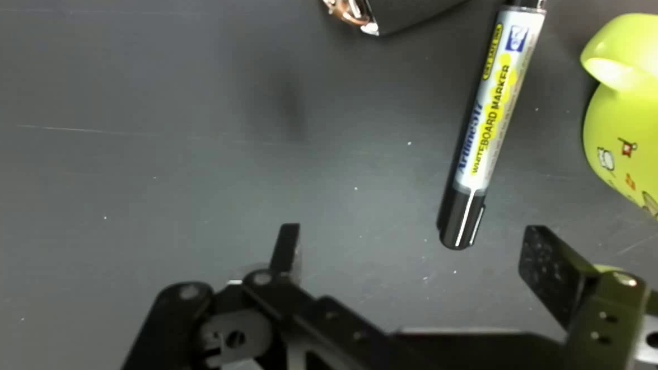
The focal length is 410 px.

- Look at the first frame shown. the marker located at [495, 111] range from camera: 191 mm.
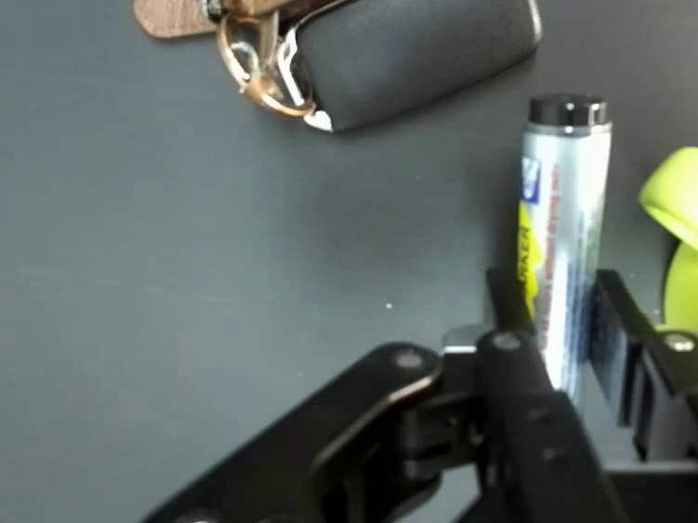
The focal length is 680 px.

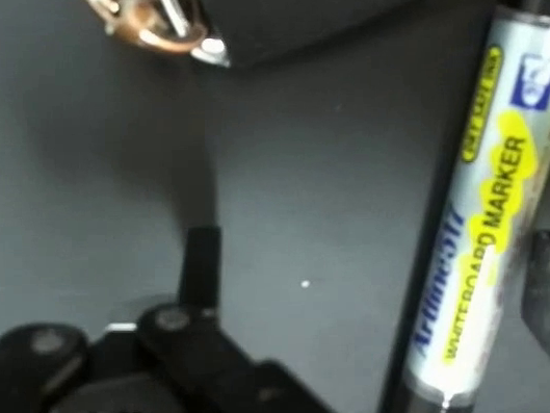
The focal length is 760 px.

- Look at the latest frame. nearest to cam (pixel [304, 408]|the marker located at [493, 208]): Pixel [304, 408].
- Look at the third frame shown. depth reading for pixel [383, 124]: 171 mm.
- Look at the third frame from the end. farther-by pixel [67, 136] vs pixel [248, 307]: 118 mm.
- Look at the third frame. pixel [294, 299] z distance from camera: 186 mm.
